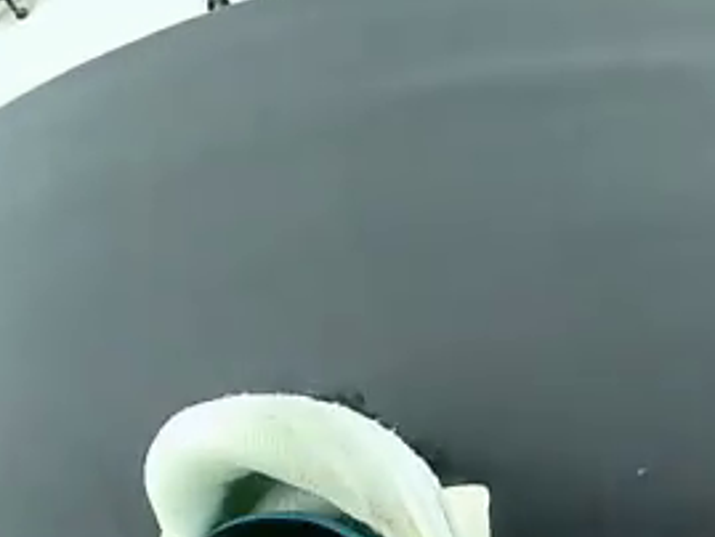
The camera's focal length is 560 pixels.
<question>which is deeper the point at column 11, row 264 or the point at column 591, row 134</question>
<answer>the point at column 11, row 264</answer>
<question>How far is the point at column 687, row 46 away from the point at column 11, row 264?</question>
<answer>approximately 426 millimeters</answer>
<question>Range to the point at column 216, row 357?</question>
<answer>approximately 233 millimeters</answer>
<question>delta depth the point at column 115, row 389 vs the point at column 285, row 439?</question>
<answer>approximately 133 millimeters</answer>
